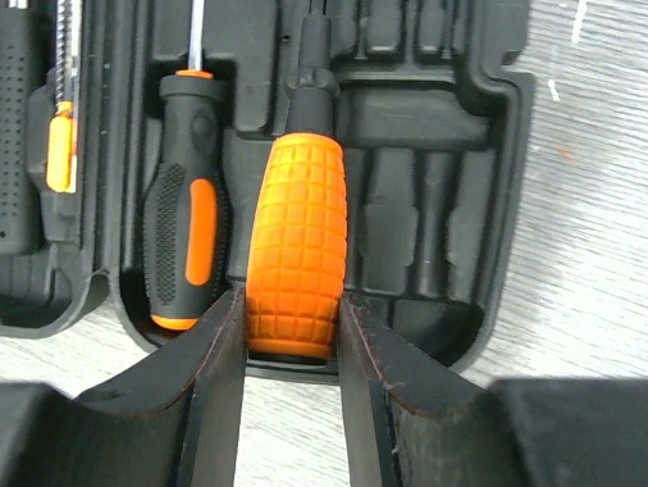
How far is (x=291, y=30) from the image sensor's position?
186mm

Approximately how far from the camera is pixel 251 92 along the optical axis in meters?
0.185

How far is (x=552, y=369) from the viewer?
7.66 inches

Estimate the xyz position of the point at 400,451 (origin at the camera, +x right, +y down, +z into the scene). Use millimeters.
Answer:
(7, 20, 50)

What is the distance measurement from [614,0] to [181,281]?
0.189 metres

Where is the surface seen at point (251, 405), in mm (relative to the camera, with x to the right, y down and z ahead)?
(-32, 70, 217)

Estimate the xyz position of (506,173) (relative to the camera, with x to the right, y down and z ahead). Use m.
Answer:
(0.058, -0.022, 0.164)

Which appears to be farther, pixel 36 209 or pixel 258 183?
pixel 36 209

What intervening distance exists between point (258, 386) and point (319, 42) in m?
0.142

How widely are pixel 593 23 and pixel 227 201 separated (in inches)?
5.95

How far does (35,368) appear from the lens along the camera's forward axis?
237 millimetres

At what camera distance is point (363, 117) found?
0.188m

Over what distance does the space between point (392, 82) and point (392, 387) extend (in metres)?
0.135

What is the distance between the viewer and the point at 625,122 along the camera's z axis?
18.7cm

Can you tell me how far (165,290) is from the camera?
0.609 feet

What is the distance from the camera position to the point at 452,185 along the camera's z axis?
0.175 m

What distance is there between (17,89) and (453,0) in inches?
7.03

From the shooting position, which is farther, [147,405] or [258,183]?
[258,183]

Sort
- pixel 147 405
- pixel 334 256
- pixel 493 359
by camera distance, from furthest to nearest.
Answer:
pixel 493 359 → pixel 334 256 → pixel 147 405

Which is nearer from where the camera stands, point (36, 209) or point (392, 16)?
point (392, 16)

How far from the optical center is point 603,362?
0.191m

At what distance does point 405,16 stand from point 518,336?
12.6 cm

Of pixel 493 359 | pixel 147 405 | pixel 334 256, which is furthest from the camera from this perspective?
pixel 493 359
